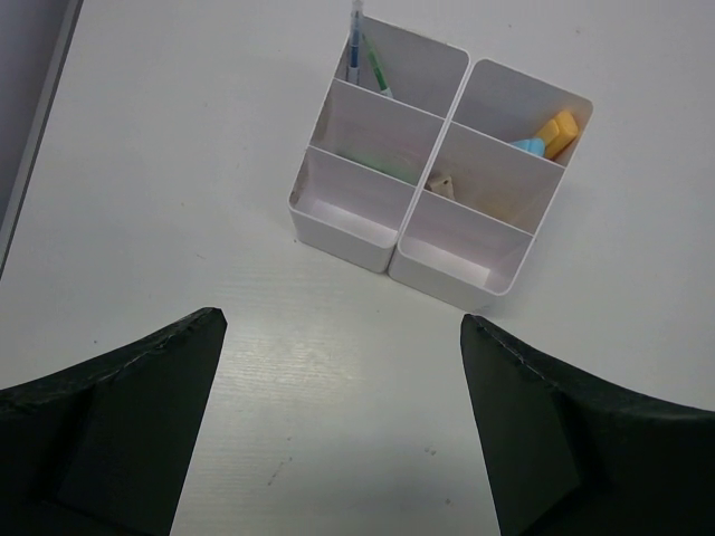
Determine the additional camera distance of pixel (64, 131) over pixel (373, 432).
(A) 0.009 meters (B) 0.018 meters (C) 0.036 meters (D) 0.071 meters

(D) 0.071 meters

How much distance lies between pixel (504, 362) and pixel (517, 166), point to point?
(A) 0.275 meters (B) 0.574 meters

(A) 0.275 meters

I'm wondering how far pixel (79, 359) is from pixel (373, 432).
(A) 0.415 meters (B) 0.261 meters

(B) 0.261 meters

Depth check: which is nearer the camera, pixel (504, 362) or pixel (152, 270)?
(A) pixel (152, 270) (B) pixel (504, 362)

(B) pixel (504, 362)

